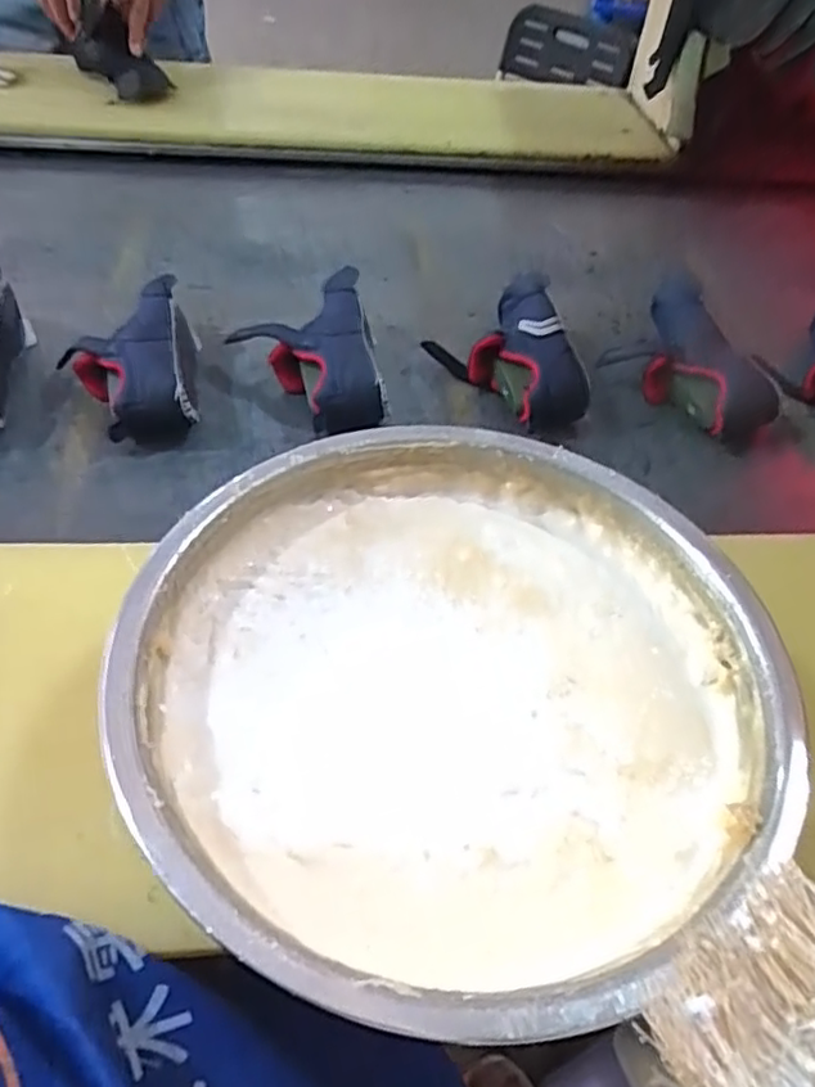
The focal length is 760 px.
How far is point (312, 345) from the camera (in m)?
0.662
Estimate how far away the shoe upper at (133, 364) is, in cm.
67.5
